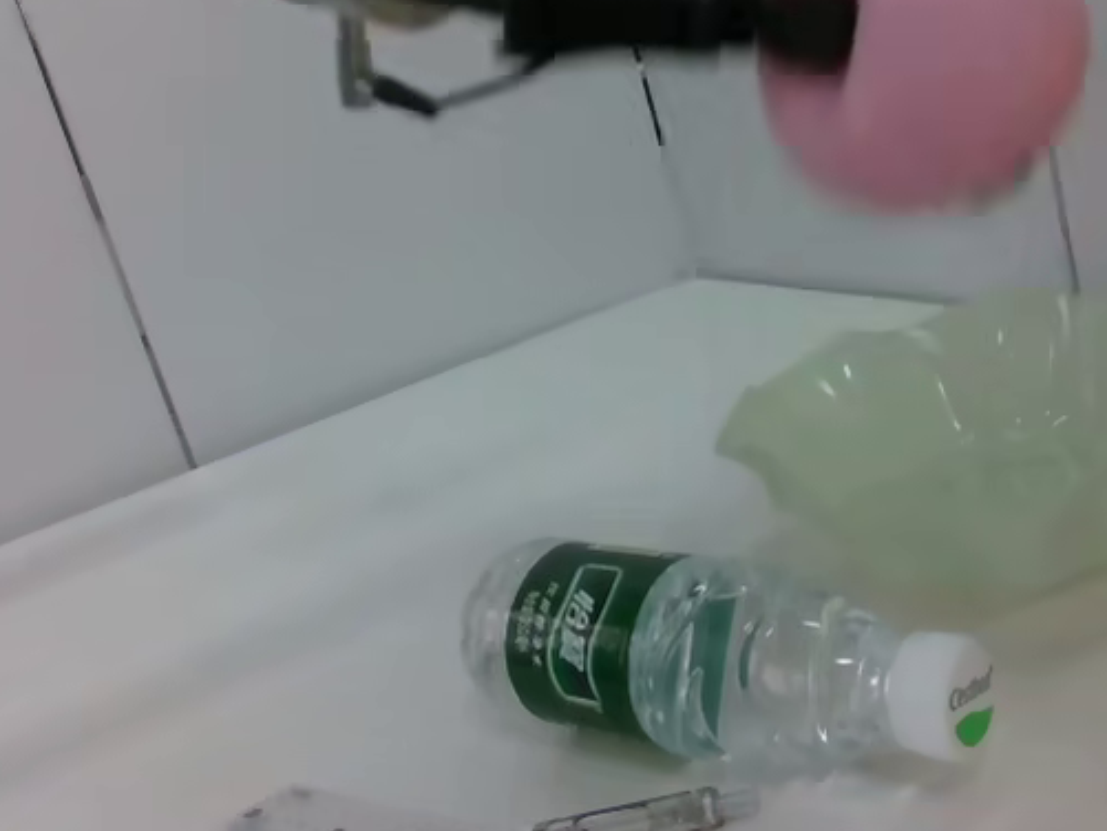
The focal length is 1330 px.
The bottle cap is at a depth of 34.6 cm.
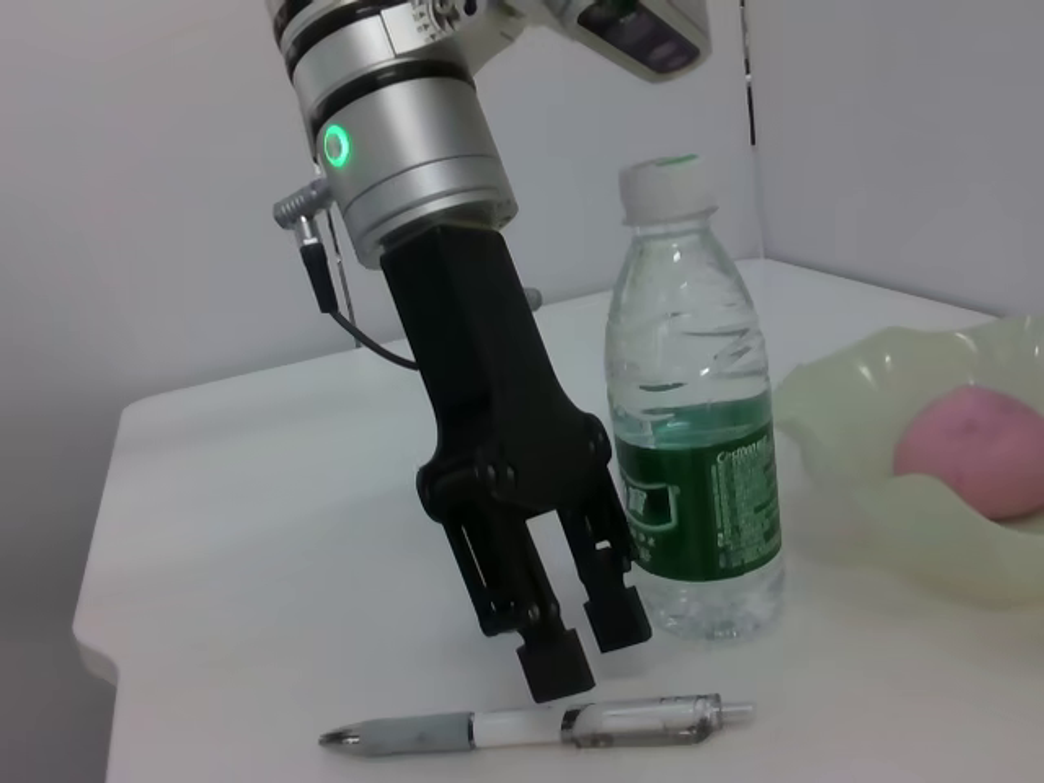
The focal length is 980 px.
The fruit plate is at a depth of 47.9 cm.
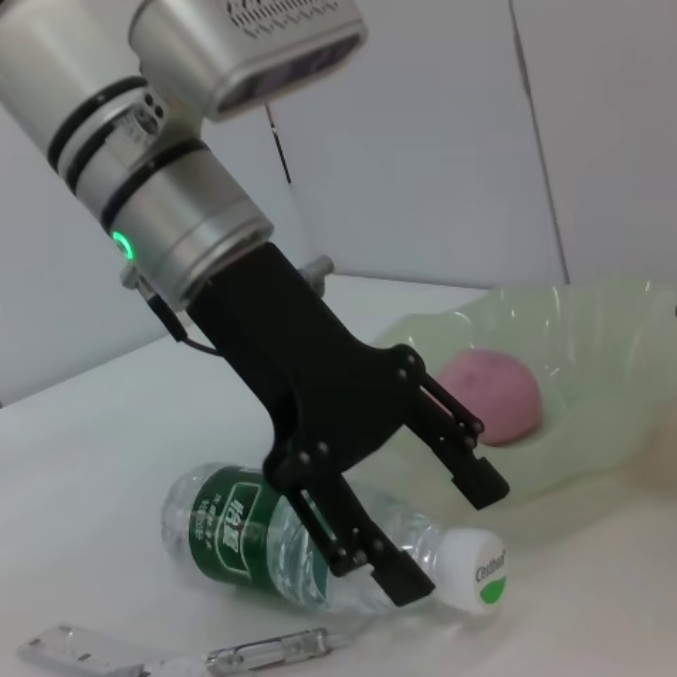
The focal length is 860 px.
The fruit plate is at a depth of 53.8 cm.
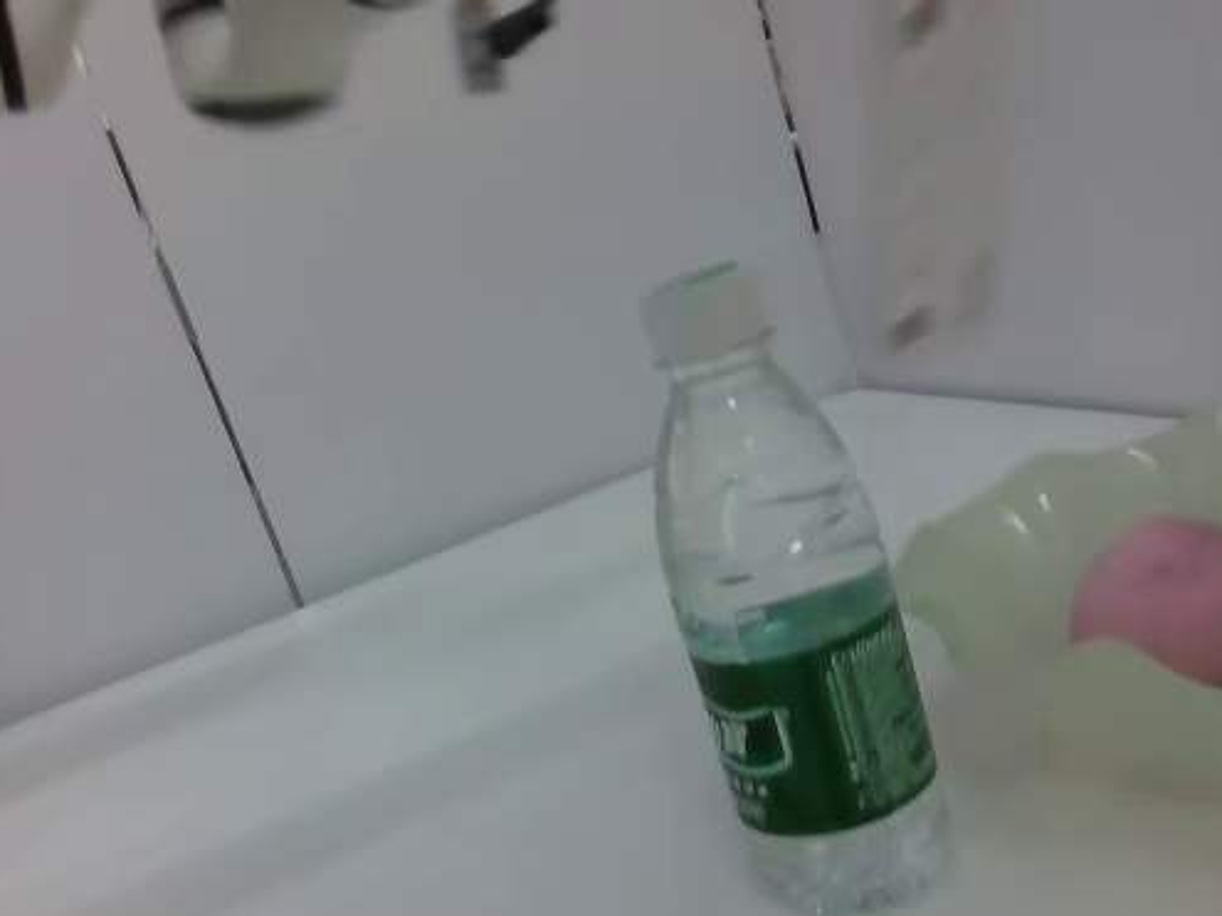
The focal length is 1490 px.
The bottle cap is at a depth of 37.2 cm.
